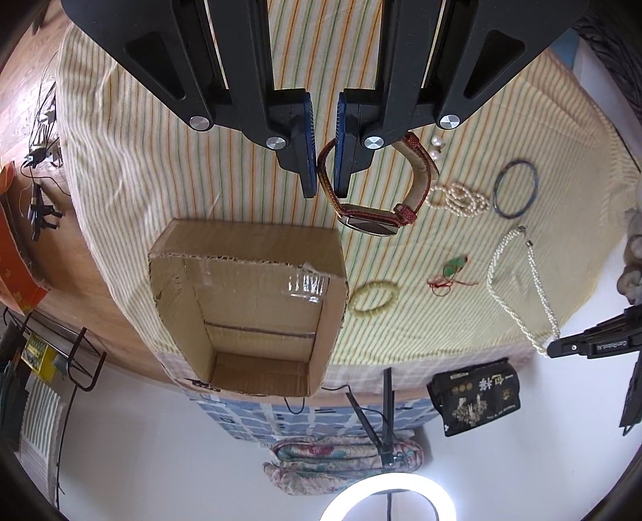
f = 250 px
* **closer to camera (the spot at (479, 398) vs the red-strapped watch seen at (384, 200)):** the red-strapped watch seen at (384, 200)
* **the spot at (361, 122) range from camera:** 73 millimetres
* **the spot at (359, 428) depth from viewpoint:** 812 millimetres
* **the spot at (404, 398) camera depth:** 548 millimetres
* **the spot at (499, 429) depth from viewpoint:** 508 millimetres
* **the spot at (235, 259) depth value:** 160 millimetres
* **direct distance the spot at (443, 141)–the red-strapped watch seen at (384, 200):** 74 millimetres
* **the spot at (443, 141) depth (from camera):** 173 millimetres
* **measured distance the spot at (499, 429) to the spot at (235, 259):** 936 millimetres
